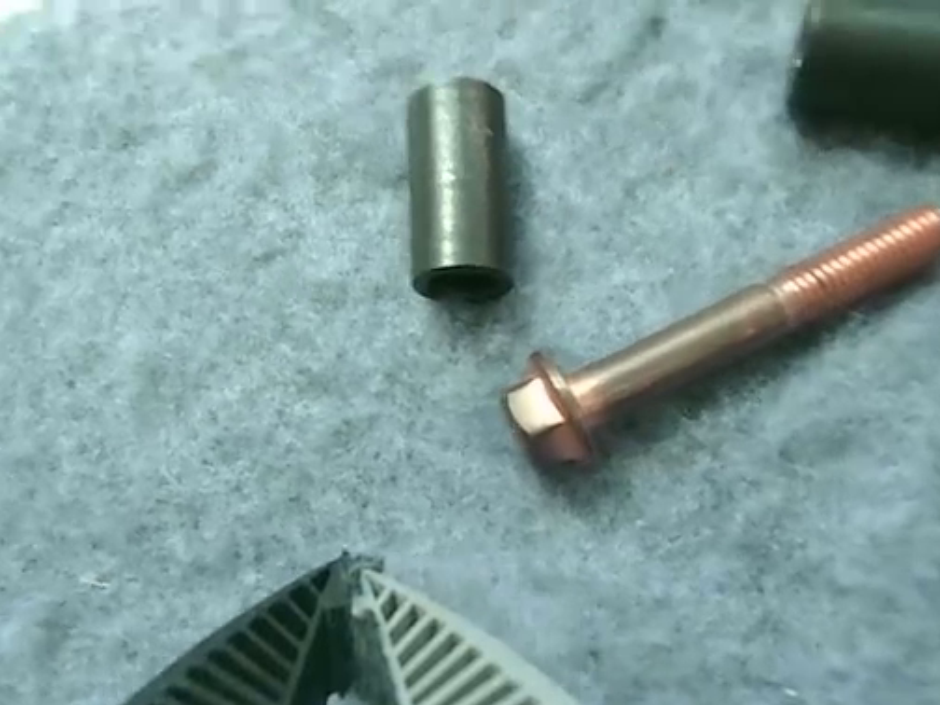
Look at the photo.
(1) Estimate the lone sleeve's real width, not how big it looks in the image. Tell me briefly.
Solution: Somewhere near 1.7 cm.
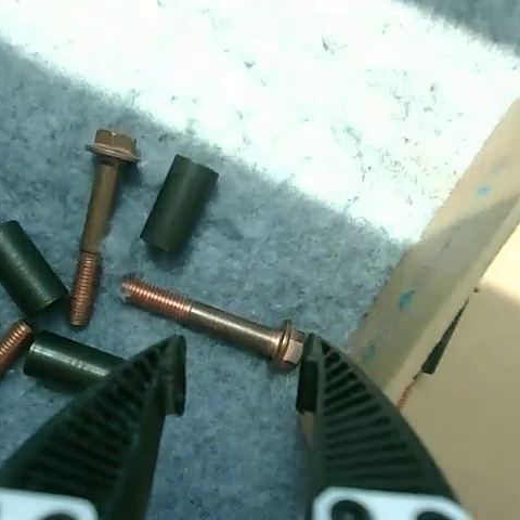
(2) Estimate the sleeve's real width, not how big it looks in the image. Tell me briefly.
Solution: Somewhere near 1.7 cm.
